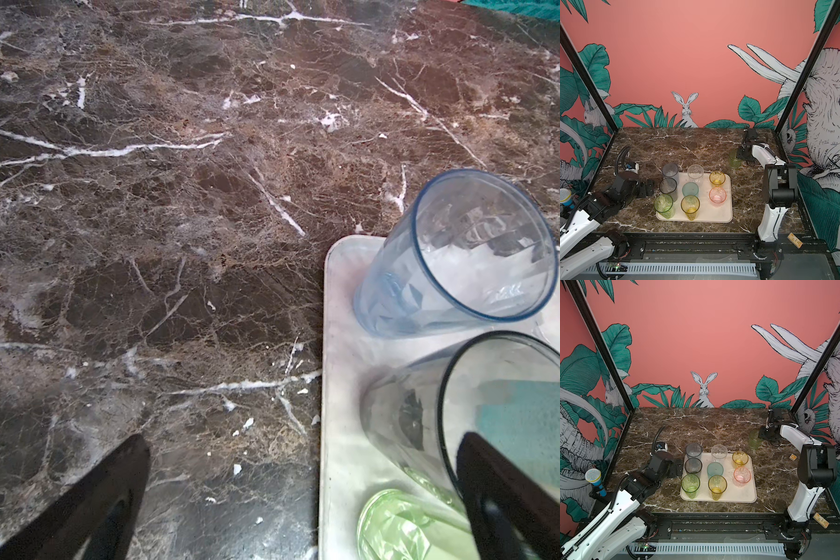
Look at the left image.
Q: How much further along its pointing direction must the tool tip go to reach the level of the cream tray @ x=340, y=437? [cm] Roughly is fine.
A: 11cm
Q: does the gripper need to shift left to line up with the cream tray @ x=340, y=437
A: nope
